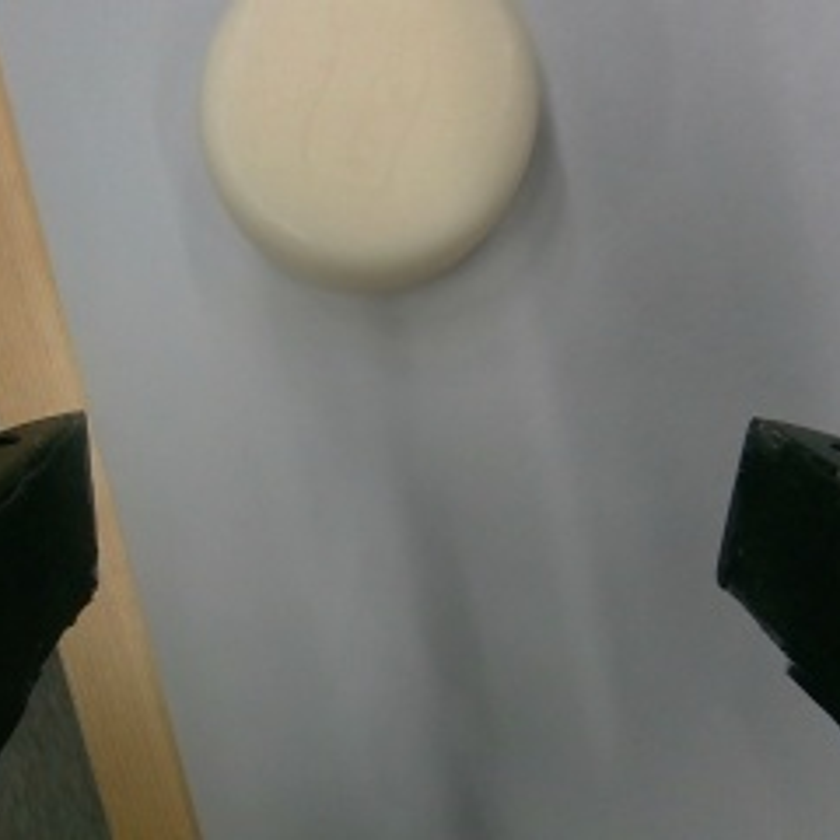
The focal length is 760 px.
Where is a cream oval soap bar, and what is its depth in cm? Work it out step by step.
Pixel: (372, 96)
Opposite edges: (208, 145), (530, 145)
Size in the image = 530 - 208 = 322 px
Real size: about 5.9 cm
Distance = focal length * real size / size in the image = 760 * 5.9 / 322 = 13.9 cm
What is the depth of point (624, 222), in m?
0.172
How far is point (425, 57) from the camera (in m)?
0.135
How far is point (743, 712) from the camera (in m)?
0.181
